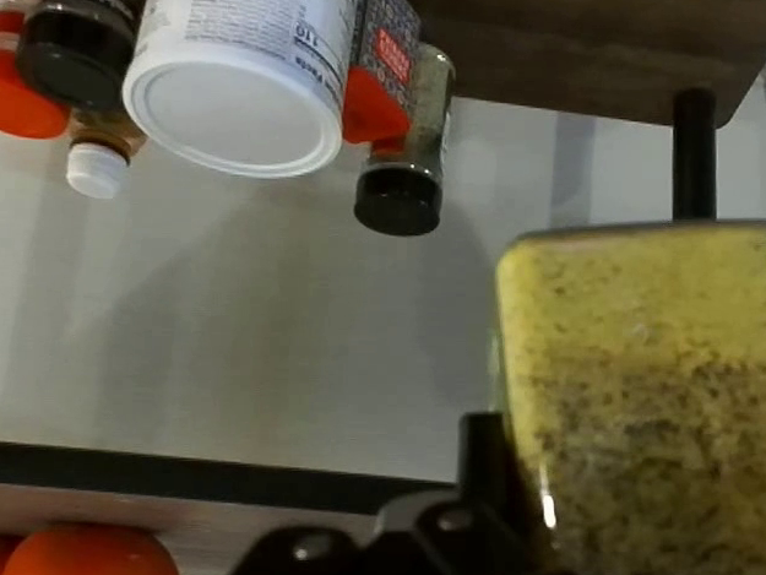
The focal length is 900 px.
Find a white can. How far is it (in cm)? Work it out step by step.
Location: (235, 82)
Opposite edges: (138, 40), (347, 64)
Size in the image = √((347 - 138)² + (64 - 40)²) = 210 px
Real size ≈ 9.6 cm
Distance = focal length · real size / size in the image = 900 · 9.6 / 210 = 41.1 cm
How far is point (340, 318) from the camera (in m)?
0.704
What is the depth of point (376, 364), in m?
0.701
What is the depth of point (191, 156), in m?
0.479
